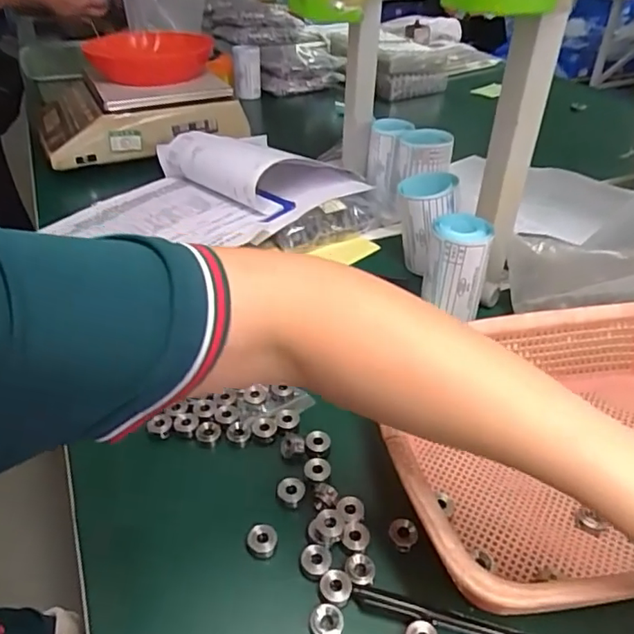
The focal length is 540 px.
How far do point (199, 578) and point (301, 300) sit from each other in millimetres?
209

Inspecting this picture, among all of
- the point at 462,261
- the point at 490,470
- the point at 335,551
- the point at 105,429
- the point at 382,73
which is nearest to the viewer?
the point at 105,429

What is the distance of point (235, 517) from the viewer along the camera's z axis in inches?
14.94

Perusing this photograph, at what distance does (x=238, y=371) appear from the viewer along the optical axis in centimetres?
26.9

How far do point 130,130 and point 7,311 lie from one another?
0.696 m

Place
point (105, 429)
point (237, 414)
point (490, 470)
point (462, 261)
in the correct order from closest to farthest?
point (105, 429) → point (490, 470) → point (237, 414) → point (462, 261)

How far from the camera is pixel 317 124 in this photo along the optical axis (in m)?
1.185

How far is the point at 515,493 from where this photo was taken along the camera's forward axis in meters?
0.392

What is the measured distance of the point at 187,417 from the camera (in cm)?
43.5

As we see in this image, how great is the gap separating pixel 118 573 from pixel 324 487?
0.476ft

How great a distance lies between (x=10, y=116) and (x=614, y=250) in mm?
998

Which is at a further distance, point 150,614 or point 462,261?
point 462,261

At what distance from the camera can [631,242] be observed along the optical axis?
0.476 meters

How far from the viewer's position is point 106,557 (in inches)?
13.94

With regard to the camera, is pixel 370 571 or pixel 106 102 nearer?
pixel 370 571

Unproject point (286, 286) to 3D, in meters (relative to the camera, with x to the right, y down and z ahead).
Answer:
(-0.015, -0.015, 0.263)

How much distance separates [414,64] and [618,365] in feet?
3.134

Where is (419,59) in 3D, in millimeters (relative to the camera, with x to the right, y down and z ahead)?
(230, -581, 1213)

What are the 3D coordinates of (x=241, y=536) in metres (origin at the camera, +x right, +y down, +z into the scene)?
(-0.052, 0.151, 0.369)

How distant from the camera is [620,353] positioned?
475mm

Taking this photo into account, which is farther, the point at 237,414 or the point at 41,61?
the point at 41,61

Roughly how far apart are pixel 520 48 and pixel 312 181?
0.372m

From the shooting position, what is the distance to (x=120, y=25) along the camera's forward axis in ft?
3.438
